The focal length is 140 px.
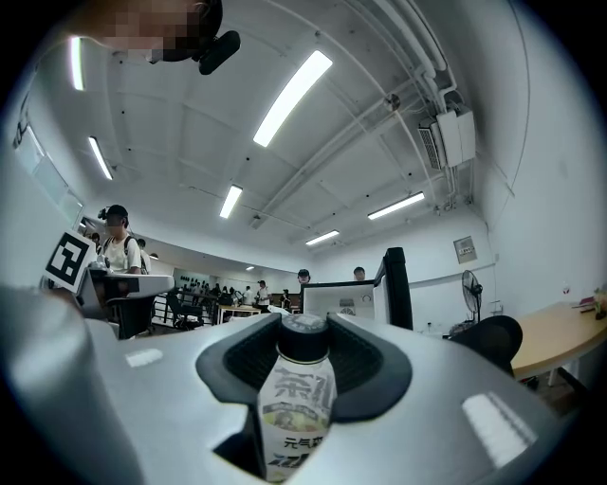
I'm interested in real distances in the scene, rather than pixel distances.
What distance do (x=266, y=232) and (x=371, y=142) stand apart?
13.886 feet

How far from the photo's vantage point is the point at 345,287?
0.667 metres

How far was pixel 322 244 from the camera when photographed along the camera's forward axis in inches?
220.86

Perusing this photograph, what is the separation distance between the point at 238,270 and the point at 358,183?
5642 mm

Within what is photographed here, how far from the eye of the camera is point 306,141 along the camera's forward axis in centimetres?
219.9

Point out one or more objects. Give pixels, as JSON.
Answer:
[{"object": "dark cap", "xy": [304, 339]}]

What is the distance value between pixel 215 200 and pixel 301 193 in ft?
8.266

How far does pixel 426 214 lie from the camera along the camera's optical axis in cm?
319.5

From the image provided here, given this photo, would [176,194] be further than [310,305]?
Yes

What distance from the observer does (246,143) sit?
2.220 m

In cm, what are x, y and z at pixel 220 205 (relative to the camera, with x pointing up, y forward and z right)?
(108.8, 386.4, -252.5)

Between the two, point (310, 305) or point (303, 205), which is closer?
point (310, 305)

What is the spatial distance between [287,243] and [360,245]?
8.926 feet

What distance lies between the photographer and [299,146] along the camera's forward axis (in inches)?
90.15

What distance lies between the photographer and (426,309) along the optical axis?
2.711 meters

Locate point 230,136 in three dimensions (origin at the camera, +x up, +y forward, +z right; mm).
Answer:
(1884, 2070, -1327)

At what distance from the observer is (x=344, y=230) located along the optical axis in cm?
472.2

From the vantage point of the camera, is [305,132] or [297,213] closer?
[305,132]
